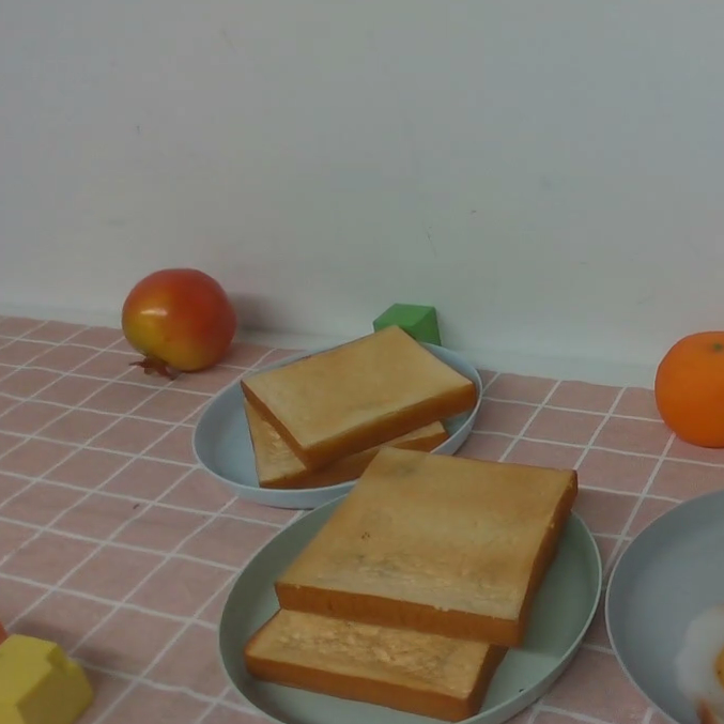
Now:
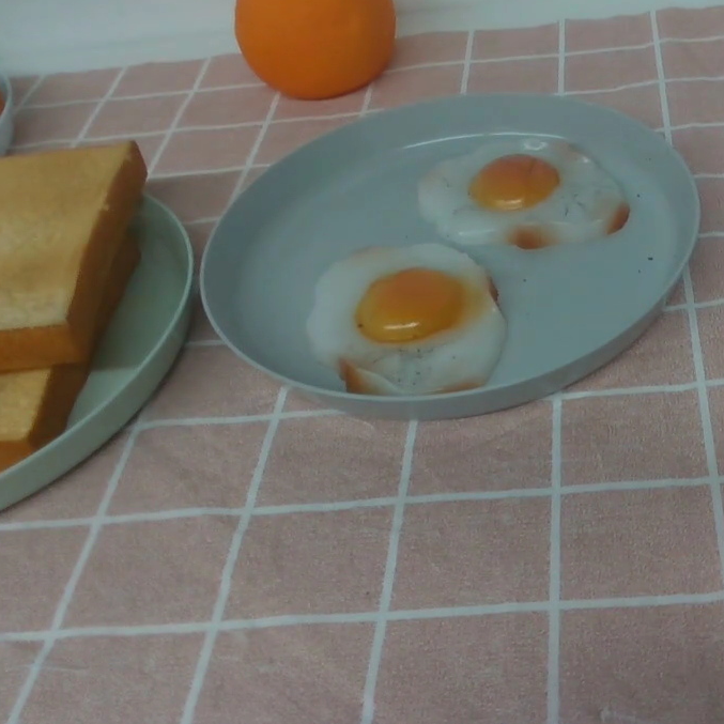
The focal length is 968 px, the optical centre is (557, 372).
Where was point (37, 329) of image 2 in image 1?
[497, 620]
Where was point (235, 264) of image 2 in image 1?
[629, 588]
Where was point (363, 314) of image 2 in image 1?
[722, 663]
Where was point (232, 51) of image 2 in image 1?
[644, 387]
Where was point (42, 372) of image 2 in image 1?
[483, 645]
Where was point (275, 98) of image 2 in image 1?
[671, 437]
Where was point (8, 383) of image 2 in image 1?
[457, 646]
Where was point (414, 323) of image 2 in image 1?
out of view
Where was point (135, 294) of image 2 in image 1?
[549, 589]
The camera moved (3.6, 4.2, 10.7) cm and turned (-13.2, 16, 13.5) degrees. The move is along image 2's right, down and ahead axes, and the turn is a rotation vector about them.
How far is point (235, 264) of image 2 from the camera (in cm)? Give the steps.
Same point in image 1: (629, 588)
Lens distortion: small
With the camera's turn undone = (629, 588) rotated by (13.2, -16, -13.5) degrees = (381, 373)
Shift in x = 381 - 235 = 146 px
Pixels from centre = 381 - 557 = -176 px
Depth = (focal length * move right - pixels from centre * move ahead) / shift = (968 * 3.6 - (-176) * 10.7) / 146 = (3484.8 - (-1883.2)) / 146 = 5368 / 146 = 36.8 cm
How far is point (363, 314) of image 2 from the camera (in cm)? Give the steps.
Same point in image 1: (722, 663)
Lens distortion: small
With the camera's turn undone = (722, 663) rotated by (13.2, -16, -13.5) degrees = (484, 417)
Shift in x = 484 - 363 = 121 px
Pixels from centre = 484 - 557 = -73 px
Depth = (focal length * move right - pixels from centre * move ahead) / shift = (968 * 3.6 - (-73) * 10.7) / 121 = (3484.8 - (-781.1)) / 121 = 4265.9 / 121 = 35.3 cm
